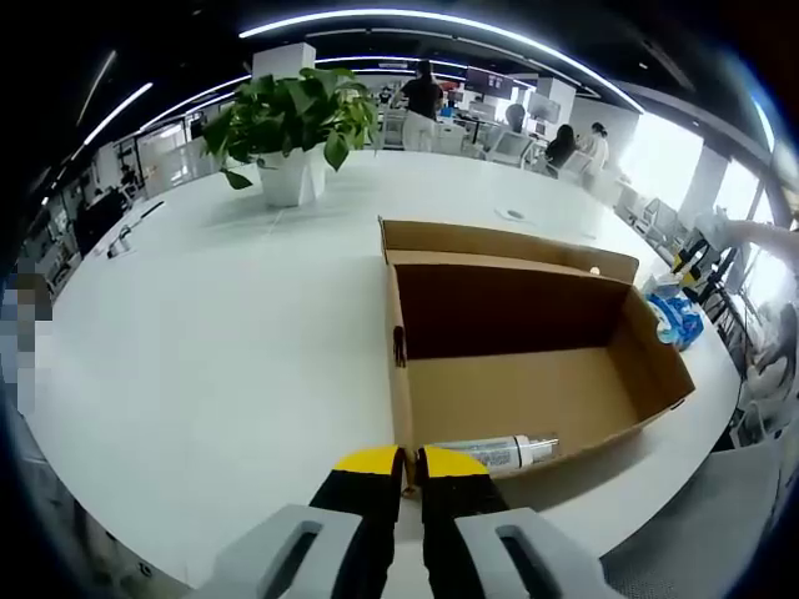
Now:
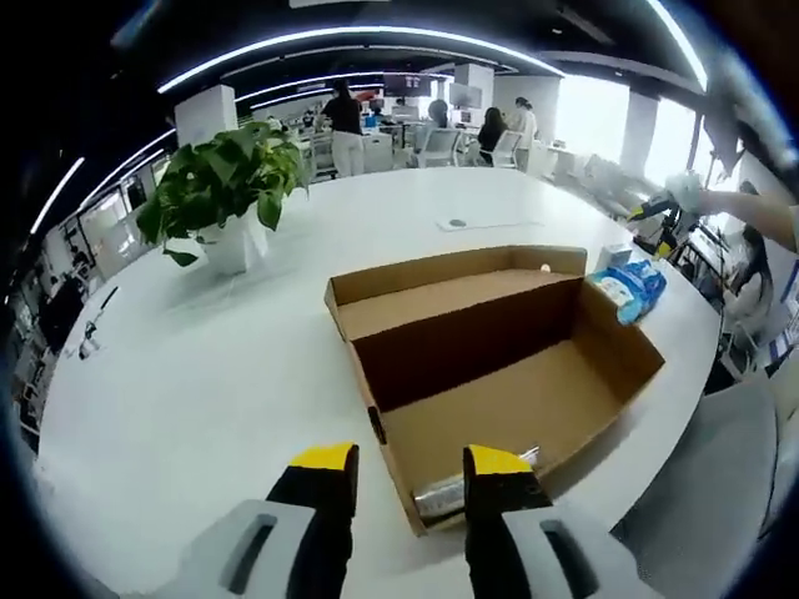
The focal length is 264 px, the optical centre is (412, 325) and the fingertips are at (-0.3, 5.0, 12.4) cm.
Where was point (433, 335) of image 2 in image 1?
[477, 291]
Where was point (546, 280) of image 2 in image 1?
[595, 276]
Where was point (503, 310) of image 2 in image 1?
[550, 289]
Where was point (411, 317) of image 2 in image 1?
[459, 262]
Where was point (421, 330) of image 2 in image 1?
[466, 279]
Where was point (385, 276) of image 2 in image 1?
[437, 232]
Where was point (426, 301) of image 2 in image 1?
[476, 260]
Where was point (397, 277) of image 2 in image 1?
[450, 237]
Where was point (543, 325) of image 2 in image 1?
[584, 324]
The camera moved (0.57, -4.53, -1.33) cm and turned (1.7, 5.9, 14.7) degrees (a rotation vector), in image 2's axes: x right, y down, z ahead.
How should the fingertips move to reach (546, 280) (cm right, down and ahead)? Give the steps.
In image 1: (595, 276)
Lens distortion: too large to triangulate
Depth ≈ 28.2 cm
Right of the camera ≈ 16.0 cm
Down from the camera ≈ -5.4 cm
Offset = (right, down, depth) − fingertips = (16.0, -5.4, 28.2) − (-0.3, 5.0, 12.4) = (16.3, -10.4, 15.8) cm
Would closing now pinch that exact spot? no
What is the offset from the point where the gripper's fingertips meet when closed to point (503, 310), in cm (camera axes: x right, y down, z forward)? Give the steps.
In image 1: (550, 289)
Lens distortion: too large to triangulate
Depth ≈ 25.7 cm
Right of the camera ≈ 9.3 cm
Down from the camera ≈ -1.6 cm
Offset = (right, down, depth) − fingertips = (9.3, -1.6, 25.7) − (-0.3, 5.0, 12.4) = (9.6, -6.6, 13.3) cm
Would closing now pinch that exact spot? no
